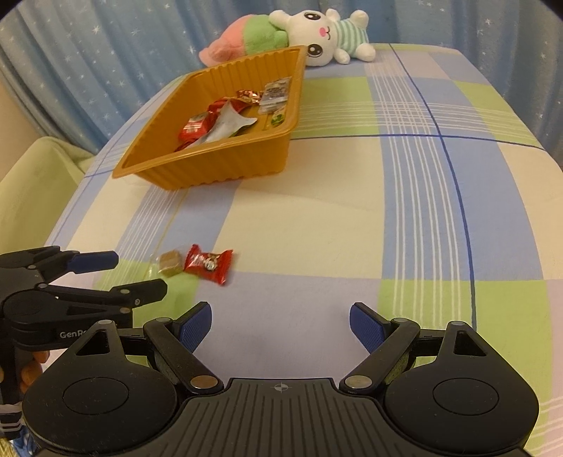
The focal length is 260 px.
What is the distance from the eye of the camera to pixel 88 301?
0.428 ft

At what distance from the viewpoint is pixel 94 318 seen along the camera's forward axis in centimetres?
12.6

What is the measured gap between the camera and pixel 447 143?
0.231 metres

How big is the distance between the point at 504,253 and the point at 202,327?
0.730 feet

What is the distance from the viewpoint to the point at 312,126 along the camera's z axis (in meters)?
0.301

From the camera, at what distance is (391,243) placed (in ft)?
0.630

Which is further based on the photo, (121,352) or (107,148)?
(107,148)

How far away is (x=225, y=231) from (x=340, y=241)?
0.107 meters

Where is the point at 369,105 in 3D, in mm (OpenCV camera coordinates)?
(117, -180, 298)

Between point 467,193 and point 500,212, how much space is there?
0.037 metres

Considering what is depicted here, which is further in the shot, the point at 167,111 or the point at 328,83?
the point at 328,83

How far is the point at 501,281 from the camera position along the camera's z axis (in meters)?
0.146

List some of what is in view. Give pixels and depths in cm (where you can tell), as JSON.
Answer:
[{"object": "green cushion", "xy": [31, 183]}, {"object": "white rabbit plush", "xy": [327, 38], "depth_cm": 35.7}, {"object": "orange tray", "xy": [218, 168], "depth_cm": 25.2}, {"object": "red wrapped candy", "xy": [208, 263], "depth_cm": 20.9}]

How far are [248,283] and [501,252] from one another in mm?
211

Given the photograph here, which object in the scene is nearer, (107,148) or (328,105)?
(328,105)

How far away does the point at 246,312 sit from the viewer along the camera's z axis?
0.635ft

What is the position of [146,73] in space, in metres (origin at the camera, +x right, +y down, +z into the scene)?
(-0.474, -0.602, 0.700)

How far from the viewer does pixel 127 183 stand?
35.6 cm
